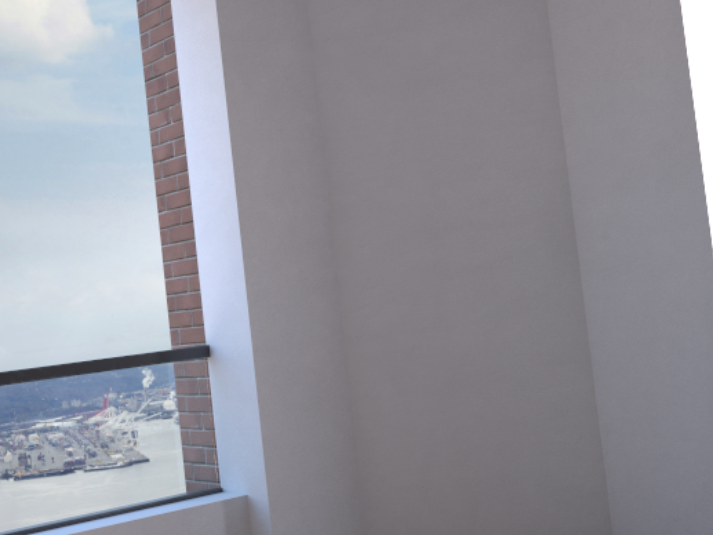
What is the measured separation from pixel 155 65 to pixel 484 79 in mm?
1425

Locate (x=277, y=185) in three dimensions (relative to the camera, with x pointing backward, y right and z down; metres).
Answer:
(-4.94, -0.32, -0.33)

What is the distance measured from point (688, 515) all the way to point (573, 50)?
1.86 meters

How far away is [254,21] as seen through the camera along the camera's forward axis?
16.2 ft

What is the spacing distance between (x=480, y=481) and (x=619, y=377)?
0.71m

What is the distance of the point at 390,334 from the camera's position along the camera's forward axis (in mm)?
5050

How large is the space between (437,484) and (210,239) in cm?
136

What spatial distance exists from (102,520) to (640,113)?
8.40 ft

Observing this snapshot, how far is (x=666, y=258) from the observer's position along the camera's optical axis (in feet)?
15.1

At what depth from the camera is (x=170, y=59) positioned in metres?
5.15

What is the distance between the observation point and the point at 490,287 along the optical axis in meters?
5.00

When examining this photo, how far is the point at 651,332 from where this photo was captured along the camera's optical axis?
15.4 ft

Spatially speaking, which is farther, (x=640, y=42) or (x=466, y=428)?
(x=466, y=428)

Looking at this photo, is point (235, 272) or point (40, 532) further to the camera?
point (235, 272)

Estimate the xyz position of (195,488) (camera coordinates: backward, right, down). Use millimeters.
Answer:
(-4992, -652, 893)

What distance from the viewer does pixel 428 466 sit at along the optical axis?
5.02m

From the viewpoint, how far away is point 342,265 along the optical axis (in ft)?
16.7

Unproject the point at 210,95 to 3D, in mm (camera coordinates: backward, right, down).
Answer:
(-4916, -590, -694)

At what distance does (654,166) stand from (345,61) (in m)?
1.35

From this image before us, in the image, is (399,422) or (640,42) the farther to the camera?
(399,422)

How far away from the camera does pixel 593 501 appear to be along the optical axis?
194 inches
